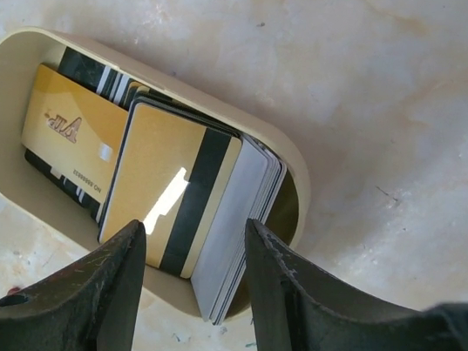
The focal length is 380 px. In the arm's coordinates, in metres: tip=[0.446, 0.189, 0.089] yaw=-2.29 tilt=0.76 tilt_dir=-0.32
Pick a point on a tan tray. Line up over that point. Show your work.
Tan tray: at (34, 45)
Going straight down, the gripper lands at: (223, 203)
Offset right in the picture ≈ -0.115 m
Offset up in the picture ≈ 0.080 m
Picture right, in the arm's axes = (cos(yaw), sin(yaw)) = (cos(-2.29), sin(-2.29)) = (-0.659, -0.752)
Picture up, in the arm's axes = (-sin(yaw), cos(yaw)) = (0.752, -0.659)
Move = offset right · picture right + offset up · picture up = -0.115 · (-0.659, -0.752) + 0.080 · (0.752, -0.659) = (0.136, 0.034) m
Target = tip + move = (0.446, 0.189) + (0.136, 0.034) = (0.582, 0.223) m
Length of the move = √(0.136² + 0.034²) = 0.140 m
Lined up before moving (within 0.02 m)? 0.140 ≥ 0.02, so no
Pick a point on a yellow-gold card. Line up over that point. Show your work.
Yellow-gold card: at (75, 121)
Going straight down, the gripper lands at: (223, 203)
Offset right in the picture ≈ -0.092 m
Offset up in the picture ≈ 0.038 m
Picture right, in the arm's axes = (cos(yaw), sin(yaw)) = (cos(-2.29), sin(-2.29)) = (-0.659, -0.752)
Picture up, in the arm's axes = (-sin(yaw), cos(yaw)) = (0.752, -0.659)
Move = offset right · picture right + offset up · picture up = -0.092 · (-0.659, -0.752) + 0.038 · (0.752, -0.659) = (0.089, 0.044) m
Target = tip + move = (0.446, 0.189) + (0.089, 0.044) = (0.535, 0.233) m
Length of the move = √(0.089² + 0.044²) = 0.099 m
Lined up before moving (within 0.02 m)? 0.099 ≥ 0.02, so no
